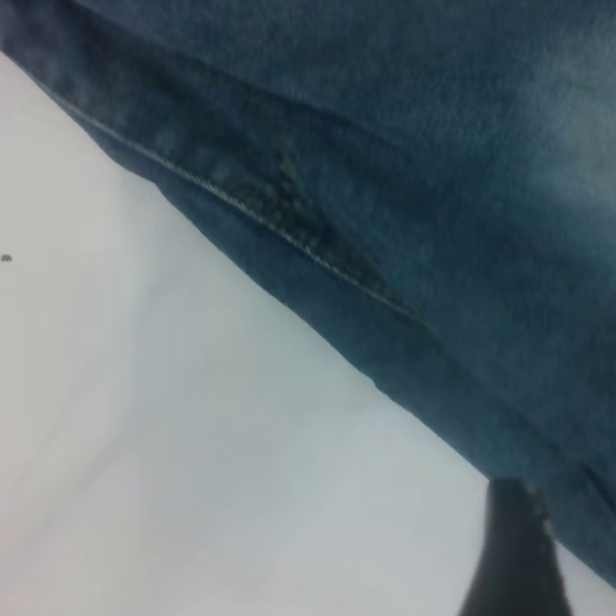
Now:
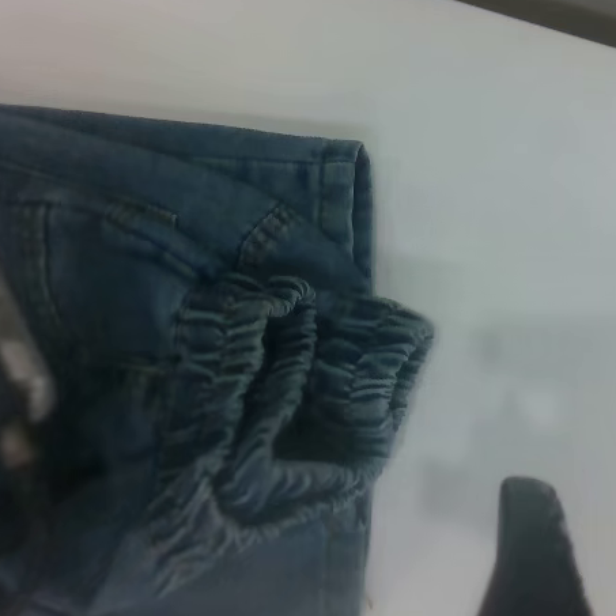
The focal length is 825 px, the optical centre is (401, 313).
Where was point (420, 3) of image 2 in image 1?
out of view
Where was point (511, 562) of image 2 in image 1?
on the gripper
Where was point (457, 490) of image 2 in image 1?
out of view
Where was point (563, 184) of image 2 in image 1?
out of view
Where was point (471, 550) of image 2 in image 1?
out of view
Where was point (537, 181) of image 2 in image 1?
out of view
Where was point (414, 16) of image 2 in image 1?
out of view
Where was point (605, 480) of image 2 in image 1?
out of view
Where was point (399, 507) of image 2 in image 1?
out of view
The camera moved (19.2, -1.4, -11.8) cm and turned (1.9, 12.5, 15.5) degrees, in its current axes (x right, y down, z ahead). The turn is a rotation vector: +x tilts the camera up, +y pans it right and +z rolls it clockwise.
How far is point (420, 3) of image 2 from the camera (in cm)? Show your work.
In image 1: out of view, so can't triangulate
Depth by eye: about 42.8 cm
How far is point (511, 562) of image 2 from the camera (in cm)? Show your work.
In image 1: it moves with the camera, so can't triangulate
Depth by eye: about 9.9 cm
